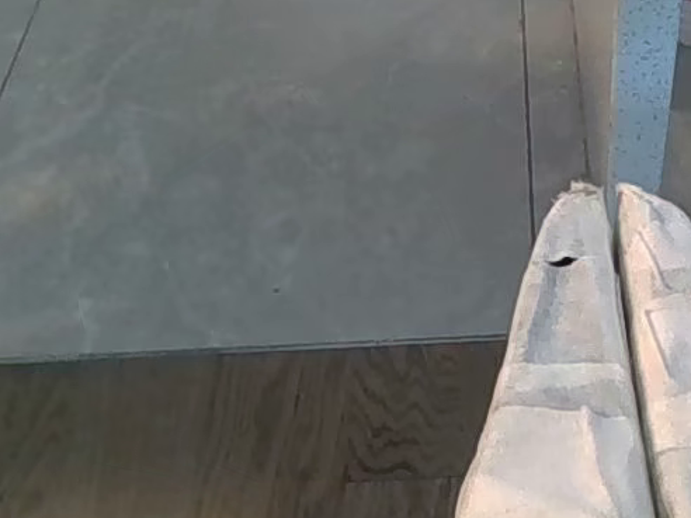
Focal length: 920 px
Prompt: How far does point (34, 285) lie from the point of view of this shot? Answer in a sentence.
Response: Measured from the camera, point (34, 285) is 97.5 centimeters away.

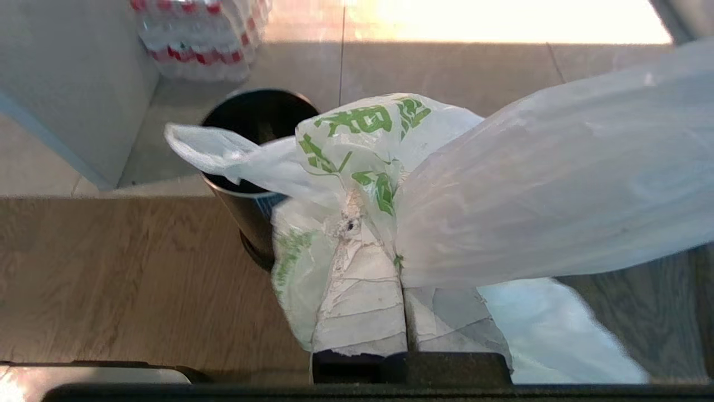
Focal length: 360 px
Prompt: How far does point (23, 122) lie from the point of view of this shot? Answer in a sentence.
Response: Measured from the camera, point (23, 122) is 62.5 centimeters away.

